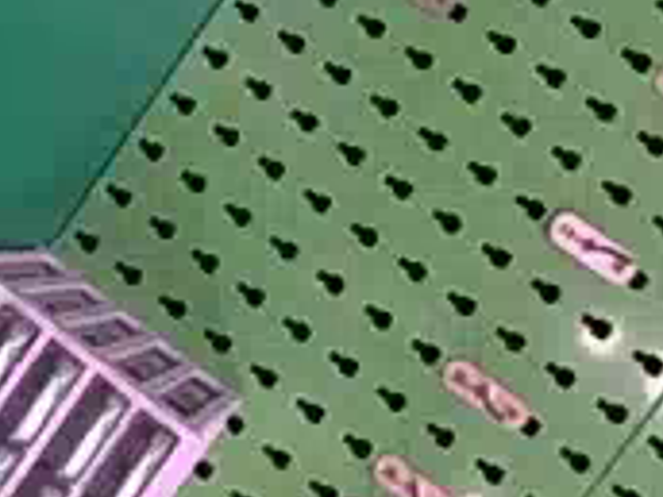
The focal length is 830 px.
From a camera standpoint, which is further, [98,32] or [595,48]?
[595,48]

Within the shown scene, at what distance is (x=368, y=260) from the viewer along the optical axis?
2.343 ft

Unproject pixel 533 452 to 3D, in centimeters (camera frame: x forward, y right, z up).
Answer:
(70.0, 16.8, -16.9)

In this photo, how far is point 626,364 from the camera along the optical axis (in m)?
0.691

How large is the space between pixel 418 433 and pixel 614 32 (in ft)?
1.227

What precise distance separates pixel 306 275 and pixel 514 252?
0.580 ft

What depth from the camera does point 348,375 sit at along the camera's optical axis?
2.446ft

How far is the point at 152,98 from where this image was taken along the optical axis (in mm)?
733

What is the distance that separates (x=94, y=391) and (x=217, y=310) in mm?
154

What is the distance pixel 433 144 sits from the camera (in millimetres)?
733

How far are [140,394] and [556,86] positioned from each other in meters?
0.427

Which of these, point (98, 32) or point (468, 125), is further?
point (468, 125)

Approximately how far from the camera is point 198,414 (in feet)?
2.045

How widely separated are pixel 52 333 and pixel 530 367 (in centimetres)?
38.2

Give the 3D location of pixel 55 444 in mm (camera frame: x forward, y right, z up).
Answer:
(593, -196, -140)

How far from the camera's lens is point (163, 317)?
2.399 ft

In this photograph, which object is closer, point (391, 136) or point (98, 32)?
point (98, 32)

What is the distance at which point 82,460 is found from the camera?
579 millimetres

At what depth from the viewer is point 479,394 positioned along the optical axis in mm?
708

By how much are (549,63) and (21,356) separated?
47.7 cm

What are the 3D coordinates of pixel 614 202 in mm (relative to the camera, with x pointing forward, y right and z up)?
(694, 235, 39)
